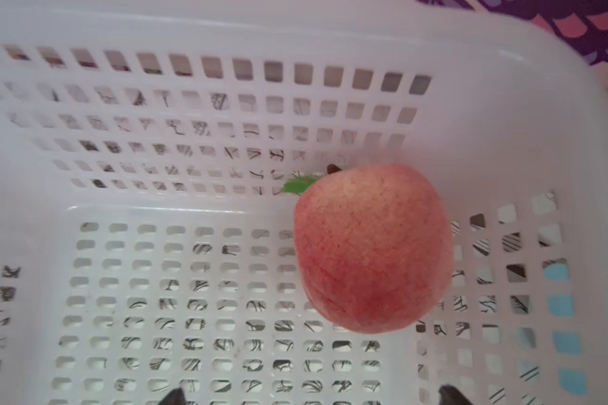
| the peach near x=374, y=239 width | 62 millimeters |
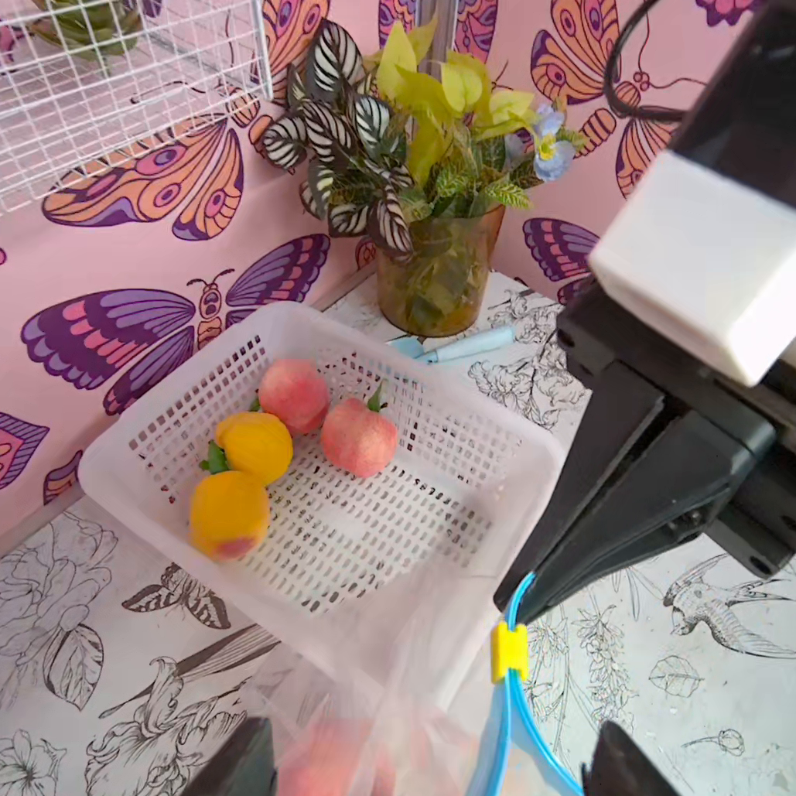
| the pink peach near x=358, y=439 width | 74 millimeters |
